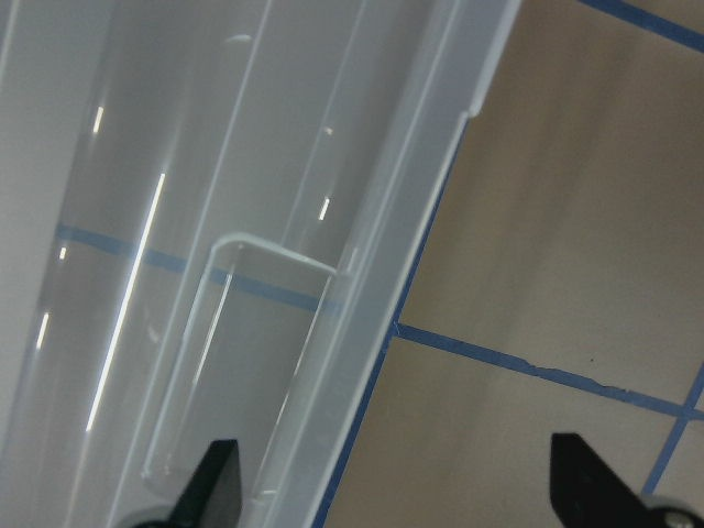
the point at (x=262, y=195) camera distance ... 328 millimetres.
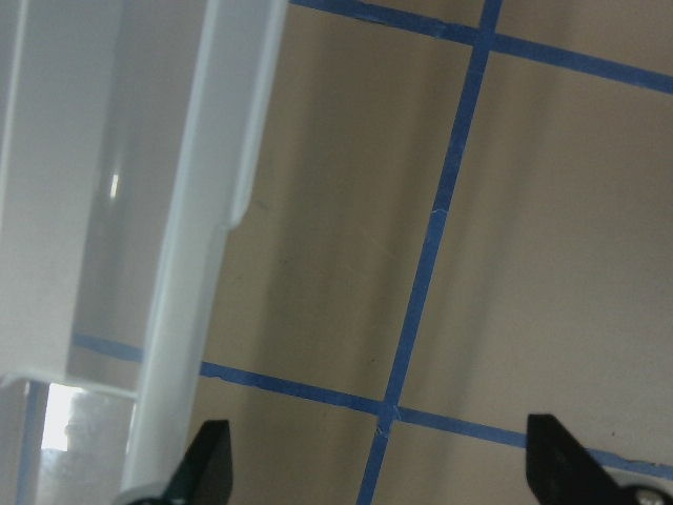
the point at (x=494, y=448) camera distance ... 328 millimetres.
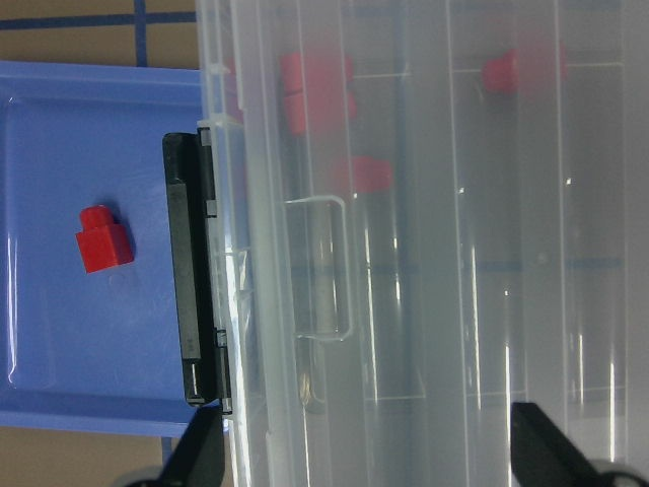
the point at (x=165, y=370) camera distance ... 456 millimetres.
